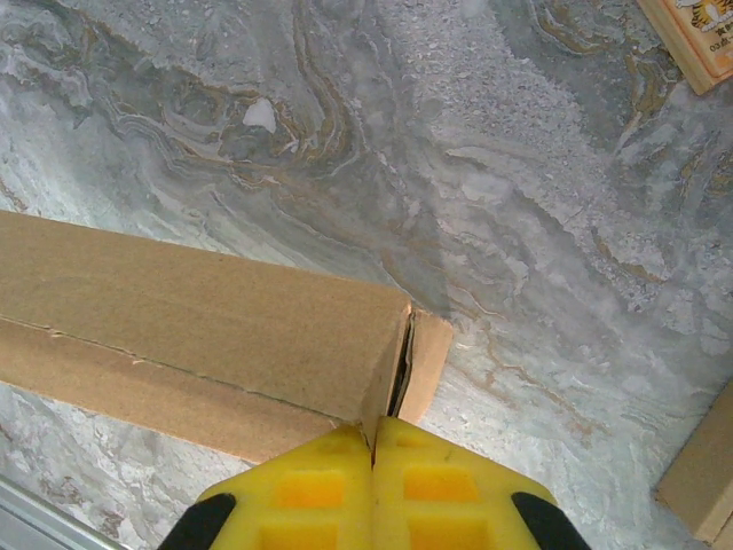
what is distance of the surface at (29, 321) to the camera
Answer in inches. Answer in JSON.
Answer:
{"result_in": 4.2}
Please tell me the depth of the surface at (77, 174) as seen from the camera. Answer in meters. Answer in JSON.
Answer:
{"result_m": 0.292}
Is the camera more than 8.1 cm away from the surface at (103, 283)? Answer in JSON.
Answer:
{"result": true}
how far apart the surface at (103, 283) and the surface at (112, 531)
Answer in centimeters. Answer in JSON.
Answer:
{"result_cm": 26.3}
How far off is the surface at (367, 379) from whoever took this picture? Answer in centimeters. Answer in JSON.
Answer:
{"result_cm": 9.2}
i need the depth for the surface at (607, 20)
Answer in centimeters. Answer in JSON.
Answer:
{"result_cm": 20.9}
